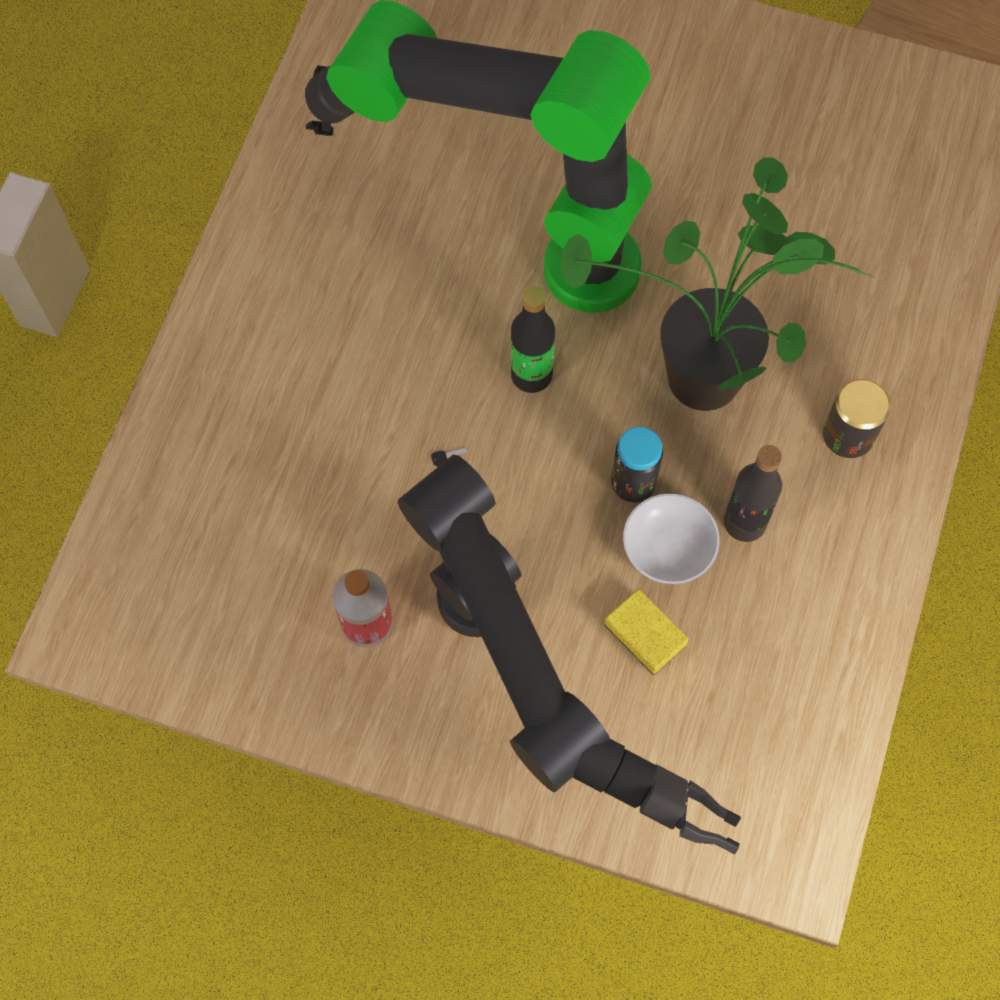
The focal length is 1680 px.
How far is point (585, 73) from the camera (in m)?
2.027
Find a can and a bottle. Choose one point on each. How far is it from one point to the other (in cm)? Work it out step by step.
Can: pixel (856, 418), depth ≈ 225.4 cm
Bottle: pixel (754, 496), depth ≈ 216.8 cm
Offset across the image ≈ 18.3 cm
Depth offset = 225.4 − 216.8 = 8.6 cm
Distance = √(offset across the image² + depth offset²) = √(18.3² + 8.6²) = 20.2 cm
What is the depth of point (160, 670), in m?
2.243
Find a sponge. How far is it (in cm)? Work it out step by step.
Pixel: (646, 631)
Edge pixels: (619, 605), (672, 658)
Apparent size = √((672 − 619)² + (658 − 605)²) = 75 px
Actual size ≈ 10.1 cm
Depth = focal length × actual size ÷ apparent size = 1680 × 10.1 ÷ 75 = 226.2 cm
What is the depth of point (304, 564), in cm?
229.7
